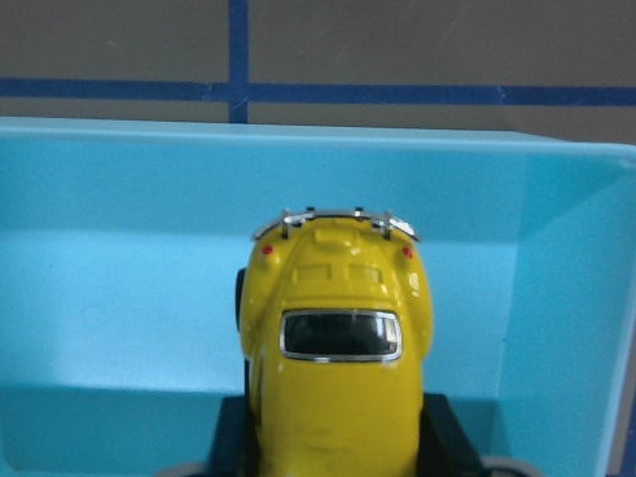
Input: How far is the spot at pixel (402, 292) from where the picture was taken?
Output: 143 mm.
Input: The spot at pixel (219, 52) is how far from the camera?
Output: 306 mm.
Input: How far does the camera sit from the spot at pixel (71, 154)?
Output: 317 mm.
Input: Distance of the spot at pixel (571, 132) from the lens?
Output: 322 mm.
